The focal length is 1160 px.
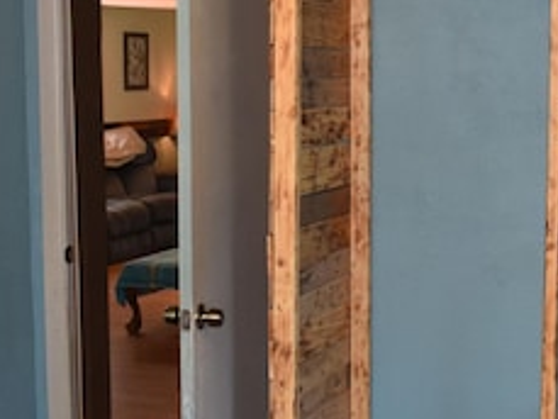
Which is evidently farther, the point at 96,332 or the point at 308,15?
the point at 96,332

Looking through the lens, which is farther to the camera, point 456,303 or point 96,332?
point 96,332

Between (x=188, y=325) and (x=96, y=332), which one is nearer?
(x=188, y=325)

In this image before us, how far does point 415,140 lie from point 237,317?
2.60 ft

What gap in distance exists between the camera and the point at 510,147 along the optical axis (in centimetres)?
354

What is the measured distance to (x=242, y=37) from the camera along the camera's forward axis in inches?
136

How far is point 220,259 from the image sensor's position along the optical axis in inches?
133

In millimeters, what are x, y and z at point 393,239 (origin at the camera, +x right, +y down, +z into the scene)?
(371, 98, 3709)

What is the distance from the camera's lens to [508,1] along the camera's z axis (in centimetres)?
350

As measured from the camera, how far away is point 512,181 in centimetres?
355

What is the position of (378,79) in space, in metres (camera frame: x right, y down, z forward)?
(0.32, -0.42, 3.67)

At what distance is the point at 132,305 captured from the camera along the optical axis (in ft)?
22.8

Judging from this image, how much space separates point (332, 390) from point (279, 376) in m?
0.39

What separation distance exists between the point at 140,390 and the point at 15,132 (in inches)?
73.1

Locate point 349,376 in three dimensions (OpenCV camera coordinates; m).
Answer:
(0.23, 0.54, 3.76)

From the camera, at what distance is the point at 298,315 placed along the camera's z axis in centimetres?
329

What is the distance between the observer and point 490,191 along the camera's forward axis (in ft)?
11.7

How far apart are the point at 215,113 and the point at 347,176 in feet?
1.82

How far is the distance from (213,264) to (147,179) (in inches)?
254

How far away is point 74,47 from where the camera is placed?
424 centimetres

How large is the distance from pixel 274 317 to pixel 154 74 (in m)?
7.56
